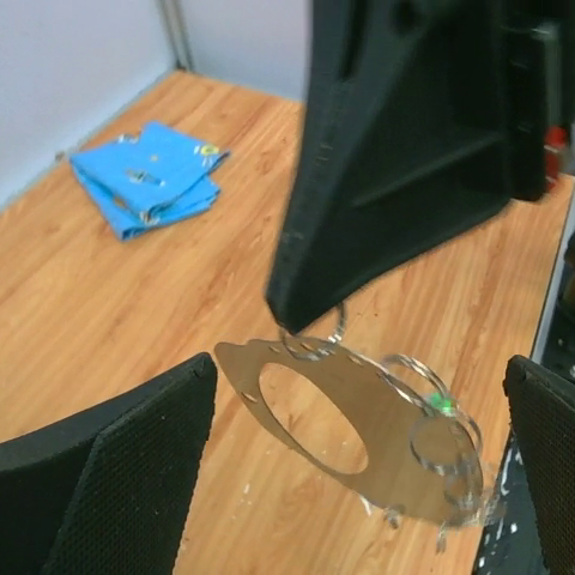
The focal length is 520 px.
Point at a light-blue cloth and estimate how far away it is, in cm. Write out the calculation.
Position in the image: (143, 174)
Opposite edges: (93, 201), (221, 149)
Apparent size = sqrt((221 - 93)^2 + (201 - 149)^2) = 138 px
Real size ≈ 19.1 cm
Distance = focal length * real size / apparent size = 520 * 19.1 / 138 = 72.0 cm
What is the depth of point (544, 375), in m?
0.121
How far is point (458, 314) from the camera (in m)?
0.604
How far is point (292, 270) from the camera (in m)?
0.133
